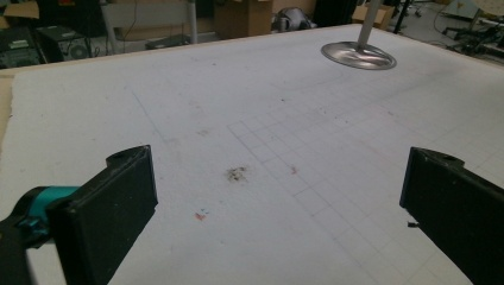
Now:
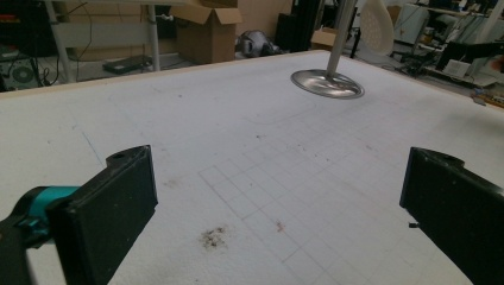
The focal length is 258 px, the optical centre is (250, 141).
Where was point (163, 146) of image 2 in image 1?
[198, 104]
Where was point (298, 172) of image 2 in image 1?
[317, 130]
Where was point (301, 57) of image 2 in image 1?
[334, 31]
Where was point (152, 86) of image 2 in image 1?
[190, 55]
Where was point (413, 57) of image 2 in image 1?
[470, 34]
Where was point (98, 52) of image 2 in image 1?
[141, 32]
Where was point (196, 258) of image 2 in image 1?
[221, 186]
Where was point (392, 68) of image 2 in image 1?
[444, 46]
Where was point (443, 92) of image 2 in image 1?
[489, 65]
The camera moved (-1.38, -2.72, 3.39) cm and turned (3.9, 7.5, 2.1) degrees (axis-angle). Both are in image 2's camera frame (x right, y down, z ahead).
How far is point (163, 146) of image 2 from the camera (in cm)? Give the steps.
In image 1: (198, 104)
Lens distortion: small
Corrected for the turn = (198, 104) rotated by (-3.9, -7.5, -2.1) degrees = (161, 123)
Disparity in y = 123 - 146 = -23 px
Pixels from centre = 123 - 141 = -18 px
Depth = (focal length * move down - pixels from centre * move ahead) / disparity = (258 * (-2.72) - (-18) * 3.39) / (-23) = (-701.76 - (-61.02)) / (-23) = -640.74 / (-23) = 27.9 cm
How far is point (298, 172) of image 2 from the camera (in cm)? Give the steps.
In image 1: (317, 130)
Lens distortion: small
Corrected for the turn = (317, 130) rotated by (-3.9, -7.5, -2.1) degrees = (282, 146)
Disparity in y = 146 - 172 = -26 px
Pixels from centre = 146 - 141 = 5 px
Depth = (focal length * move down - pixels from centre * move ahead) / disparity = (258 * (-2.72) - 5 * 3.39) / (-26) = (-701.76 - 16.95) / (-26) = -718.71 / (-26) = 27.6 cm
